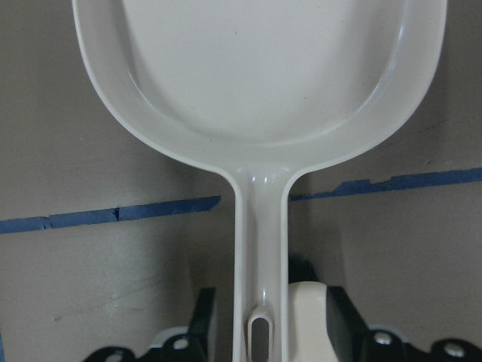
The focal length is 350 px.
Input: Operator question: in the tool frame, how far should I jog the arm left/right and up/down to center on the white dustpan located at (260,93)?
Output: It's 1 mm to the left and 108 mm up.
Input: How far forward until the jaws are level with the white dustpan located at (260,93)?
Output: About 92 mm along the axis.
